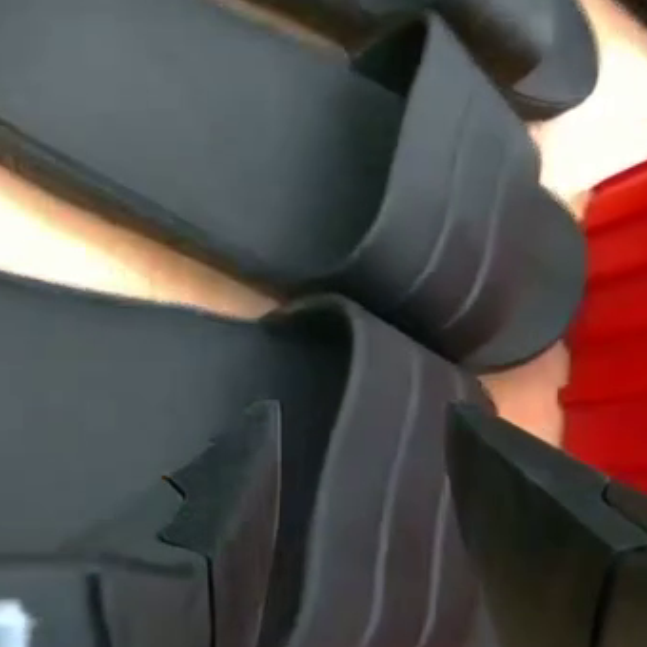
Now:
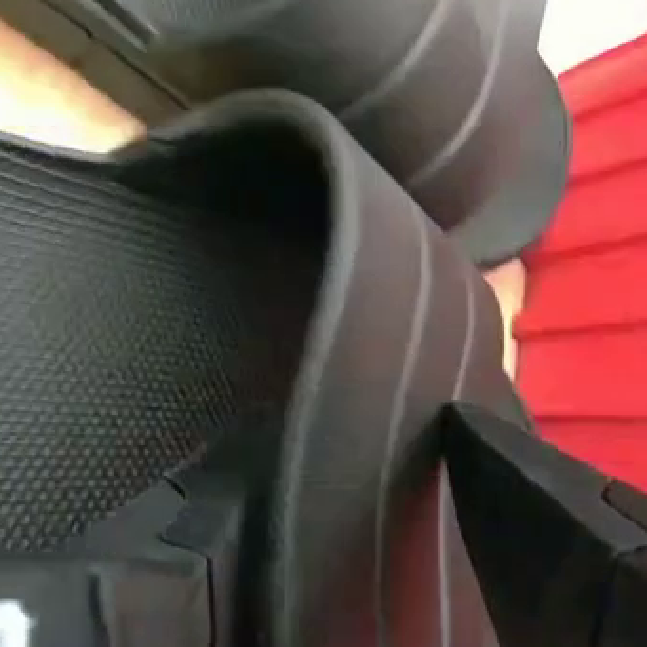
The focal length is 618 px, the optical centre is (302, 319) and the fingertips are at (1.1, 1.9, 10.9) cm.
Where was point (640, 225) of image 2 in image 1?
out of view
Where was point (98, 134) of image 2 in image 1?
[257, 313]
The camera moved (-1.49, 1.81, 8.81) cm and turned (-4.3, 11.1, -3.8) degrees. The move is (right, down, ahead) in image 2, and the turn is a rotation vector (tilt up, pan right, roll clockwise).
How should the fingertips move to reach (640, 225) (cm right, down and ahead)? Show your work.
Same point in image 1: out of view, so can't triangulate
Estimated depth ~ 20.5 cm
Right of the camera = (x - centre x) * depth / focal length = (640 - 302) * 20.5 / 618 = 11.2 cm
Down from the camera = (y - centre y) * depth / focal length = (225 - 319) * 20.5 / 618 = -3.1 cm
Offset = (right, down, depth) - fingertips = (11.2, -3.1, 20.5) - (1.1, 1.9, 10.9) = (10.1, -5.0, 9.6) cm
Between the fingers? no
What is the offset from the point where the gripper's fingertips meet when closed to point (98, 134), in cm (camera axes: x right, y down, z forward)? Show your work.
Same point in image 1: (257, 313)
Lens distortion: small
With the camera's turn undone = (257, 313) rotated by (4.3, -11.1, 3.8) degrees = (135, 258)
Parallax in y = 258 - 134 = 124 px
Pixels from centre = 258 - 319 = -61 px
Depth = (focal length * move down - pixels from centre * move ahead) / parallax = (618 * 1.81 - (-61) * 8.81) / 124 = (1118.58 - (-537.41)) / 124 = 1655.99 / 124 = 13.4 cm
Right of the camera = (x - centre x) * depth / focal length = (98 - 302) * 13.4 / 618 = -4.4 cm
Down from the camera = (y - centre y) * depth / focal length = (134 - 319) * 13.4 / 618 = -4.0 cm
Offset = (right, down, depth) - fingertips = (-4.4, -4.0, 13.4) - (1.1, 1.9, 10.9) = (-5.5, -5.9, 2.5) cm
Between the fingers? no
